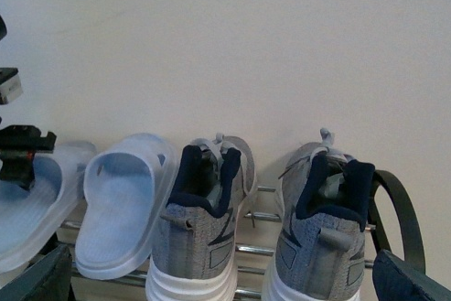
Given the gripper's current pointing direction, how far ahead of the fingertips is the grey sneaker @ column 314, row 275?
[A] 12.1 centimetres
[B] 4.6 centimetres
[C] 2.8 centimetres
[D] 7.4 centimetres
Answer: A
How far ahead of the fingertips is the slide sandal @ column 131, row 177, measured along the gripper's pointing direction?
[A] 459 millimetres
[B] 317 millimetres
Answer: B
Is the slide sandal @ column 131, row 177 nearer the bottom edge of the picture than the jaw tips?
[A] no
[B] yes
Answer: A
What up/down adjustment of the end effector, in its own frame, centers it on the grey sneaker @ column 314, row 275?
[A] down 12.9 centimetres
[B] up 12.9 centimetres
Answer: A
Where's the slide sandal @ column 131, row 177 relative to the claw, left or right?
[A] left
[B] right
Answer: A
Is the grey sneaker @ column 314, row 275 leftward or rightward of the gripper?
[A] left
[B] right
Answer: B
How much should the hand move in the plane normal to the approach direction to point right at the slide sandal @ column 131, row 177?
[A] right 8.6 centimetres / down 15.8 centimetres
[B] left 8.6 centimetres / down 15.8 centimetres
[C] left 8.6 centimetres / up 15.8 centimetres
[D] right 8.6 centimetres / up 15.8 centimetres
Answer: B
